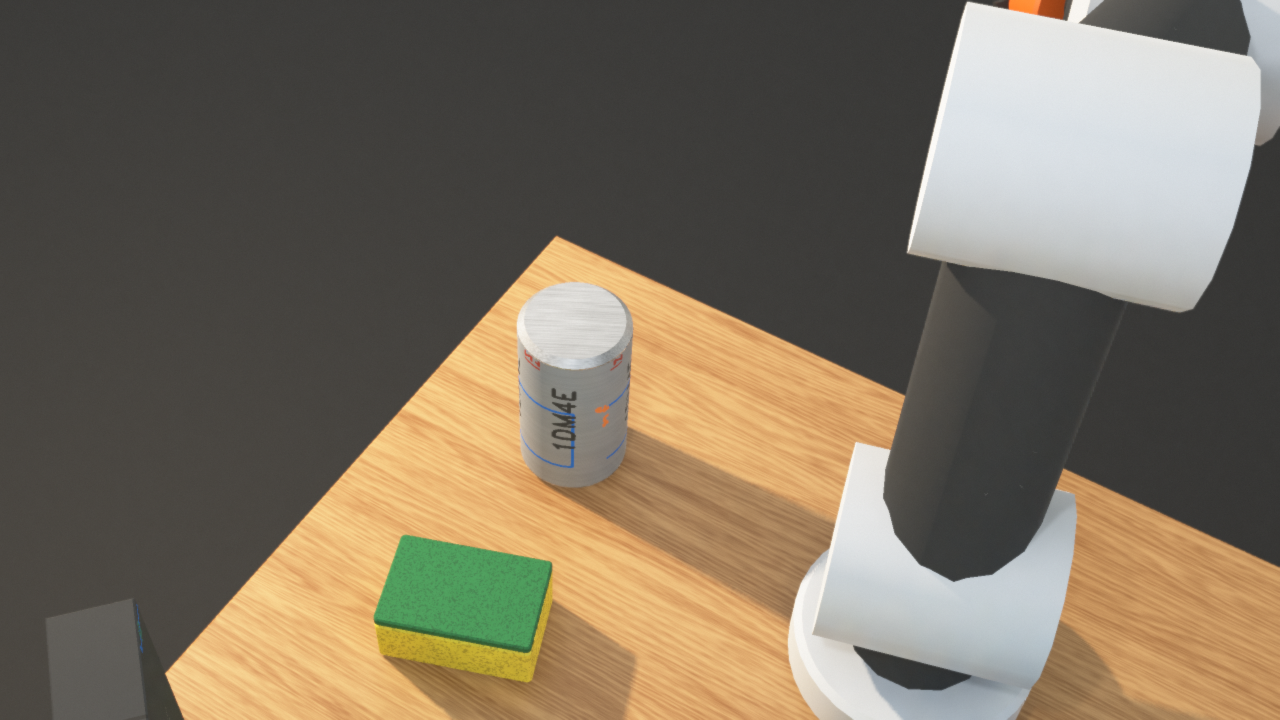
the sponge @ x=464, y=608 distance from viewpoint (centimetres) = 82.2
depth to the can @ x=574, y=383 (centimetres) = 84.3
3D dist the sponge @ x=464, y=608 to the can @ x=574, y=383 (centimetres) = 13.8
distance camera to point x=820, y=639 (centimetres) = 82.5
